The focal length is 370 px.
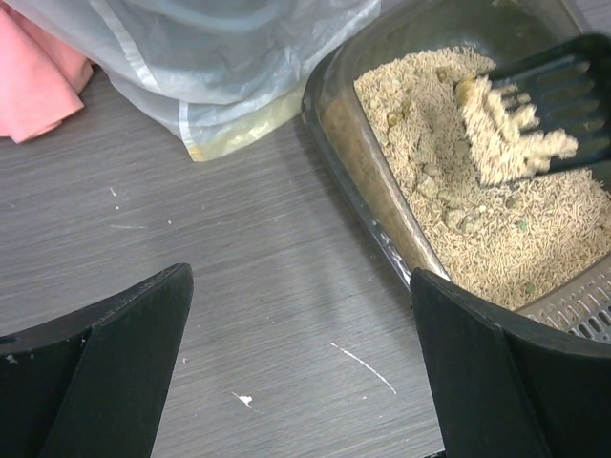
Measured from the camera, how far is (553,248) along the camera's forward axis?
36.9cm

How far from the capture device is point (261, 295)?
36.8 centimetres

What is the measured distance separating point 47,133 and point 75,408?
0.409 meters

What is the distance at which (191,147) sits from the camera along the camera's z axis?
0.362 m

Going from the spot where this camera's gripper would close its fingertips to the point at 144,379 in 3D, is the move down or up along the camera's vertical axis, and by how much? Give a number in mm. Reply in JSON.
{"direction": "down", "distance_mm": 25}

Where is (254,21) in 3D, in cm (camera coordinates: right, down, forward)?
(-3.7, -15.1, 26.7)

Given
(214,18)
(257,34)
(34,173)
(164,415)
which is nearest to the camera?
(214,18)

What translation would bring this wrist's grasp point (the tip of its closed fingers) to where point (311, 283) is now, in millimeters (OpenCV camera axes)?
(8, 36, 222)

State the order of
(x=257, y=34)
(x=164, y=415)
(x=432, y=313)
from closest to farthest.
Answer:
(x=432, y=313) < (x=257, y=34) < (x=164, y=415)

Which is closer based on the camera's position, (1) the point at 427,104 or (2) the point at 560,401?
(2) the point at 560,401

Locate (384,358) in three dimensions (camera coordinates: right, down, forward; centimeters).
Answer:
(7.6, 12.5, 36.3)

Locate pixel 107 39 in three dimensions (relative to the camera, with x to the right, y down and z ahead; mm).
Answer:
(-135, -130, 250)

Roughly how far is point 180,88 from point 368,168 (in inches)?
6.53

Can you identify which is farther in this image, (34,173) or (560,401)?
(34,173)

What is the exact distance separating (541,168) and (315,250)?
0.210 metres

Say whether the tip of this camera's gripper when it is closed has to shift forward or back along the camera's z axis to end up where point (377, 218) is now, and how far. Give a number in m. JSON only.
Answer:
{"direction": "forward", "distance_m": 0.168}

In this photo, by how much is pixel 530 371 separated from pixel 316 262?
0.305m

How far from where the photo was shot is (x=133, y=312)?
0.097m

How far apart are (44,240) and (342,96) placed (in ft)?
1.053

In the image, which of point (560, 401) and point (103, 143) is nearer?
point (560, 401)

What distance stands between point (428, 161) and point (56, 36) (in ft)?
1.057

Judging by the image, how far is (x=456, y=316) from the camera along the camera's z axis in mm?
105

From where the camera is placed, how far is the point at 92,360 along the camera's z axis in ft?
0.257

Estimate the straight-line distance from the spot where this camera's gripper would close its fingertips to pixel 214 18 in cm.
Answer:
19.1

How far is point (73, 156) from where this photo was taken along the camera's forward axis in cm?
38.3

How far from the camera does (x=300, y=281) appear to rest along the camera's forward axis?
1.219ft

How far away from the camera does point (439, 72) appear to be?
1.303 ft
